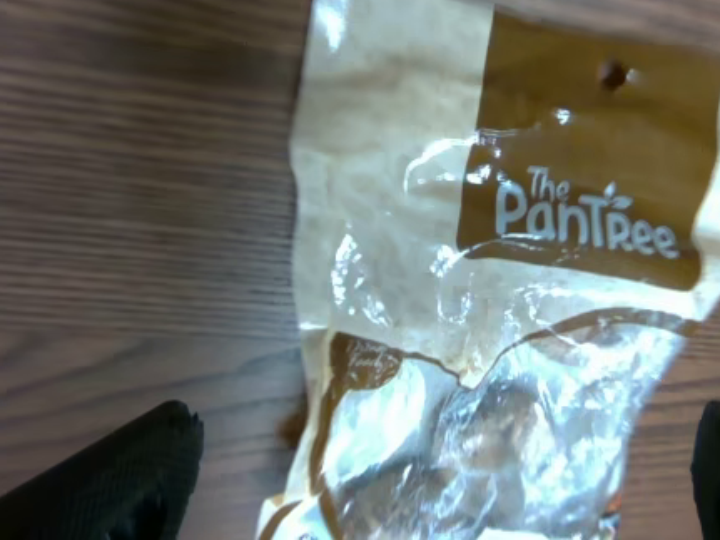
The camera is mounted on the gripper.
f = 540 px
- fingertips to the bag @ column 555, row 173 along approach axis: 7 centimetres
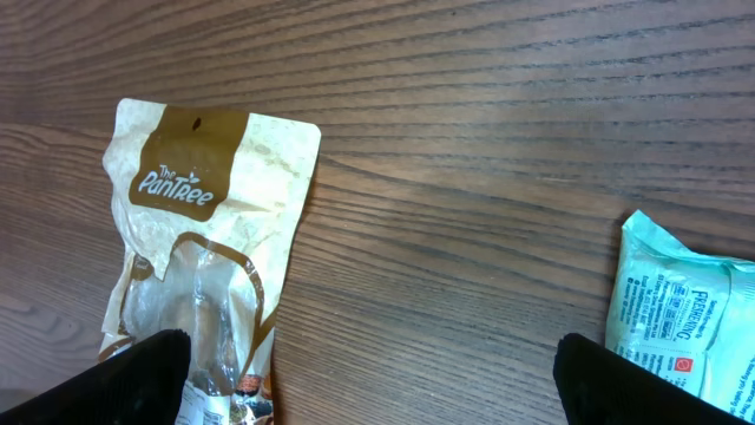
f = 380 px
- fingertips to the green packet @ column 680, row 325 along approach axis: 3 centimetres
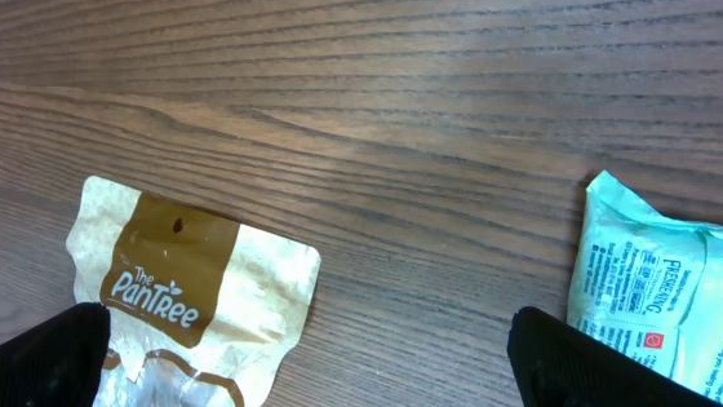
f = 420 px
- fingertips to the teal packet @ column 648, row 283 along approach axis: 3 centimetres
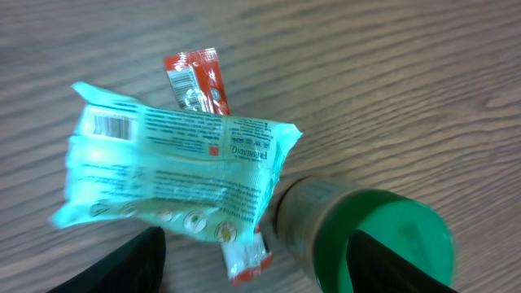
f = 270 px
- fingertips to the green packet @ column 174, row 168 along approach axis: 5 centimetres
